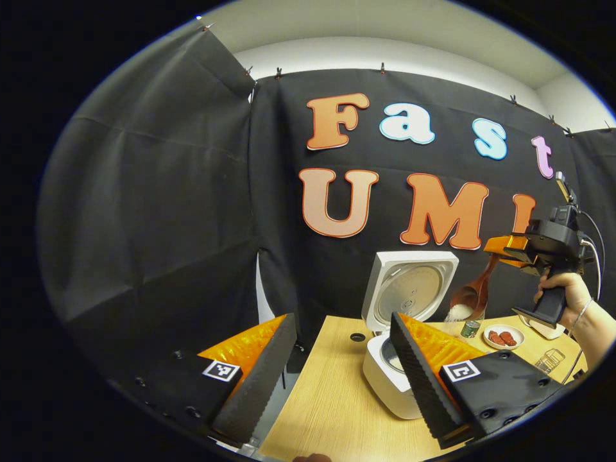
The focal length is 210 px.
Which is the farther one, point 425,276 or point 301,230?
point 301,230

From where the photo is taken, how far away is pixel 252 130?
0.85m

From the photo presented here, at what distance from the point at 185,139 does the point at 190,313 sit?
60.1 centimetres

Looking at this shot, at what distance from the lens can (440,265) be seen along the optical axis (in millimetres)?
397

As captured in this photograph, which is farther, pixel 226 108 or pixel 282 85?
pixel 282 85

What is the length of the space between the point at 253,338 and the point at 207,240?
23.55 inches

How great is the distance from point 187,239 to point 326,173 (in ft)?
1.90

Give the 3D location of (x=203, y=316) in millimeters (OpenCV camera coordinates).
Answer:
(-363, 319, 573)

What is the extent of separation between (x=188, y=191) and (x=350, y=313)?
86.2 cm

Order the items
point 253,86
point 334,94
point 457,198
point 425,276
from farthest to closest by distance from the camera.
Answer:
point 253,86 > point 334,94 > point 457,198 > point 425,276

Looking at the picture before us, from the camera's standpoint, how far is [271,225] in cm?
91.6

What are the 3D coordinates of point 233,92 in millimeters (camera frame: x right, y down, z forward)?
(-366, -689, 671)

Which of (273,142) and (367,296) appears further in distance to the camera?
(273,142)

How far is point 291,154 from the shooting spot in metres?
0.84

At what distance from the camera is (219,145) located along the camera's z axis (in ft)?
2.18

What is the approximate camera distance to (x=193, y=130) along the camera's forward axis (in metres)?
0.52

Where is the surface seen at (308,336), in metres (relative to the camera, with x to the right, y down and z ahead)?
(-0.019, 0.657, 0.994)

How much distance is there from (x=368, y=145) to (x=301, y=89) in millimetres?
486

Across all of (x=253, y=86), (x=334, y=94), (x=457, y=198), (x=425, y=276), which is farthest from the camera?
(x=253, y=86)

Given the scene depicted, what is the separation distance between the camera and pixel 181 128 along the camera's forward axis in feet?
1.54

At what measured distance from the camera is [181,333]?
468 mm

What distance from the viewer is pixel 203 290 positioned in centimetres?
58.5

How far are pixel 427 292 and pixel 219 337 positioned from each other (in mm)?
730
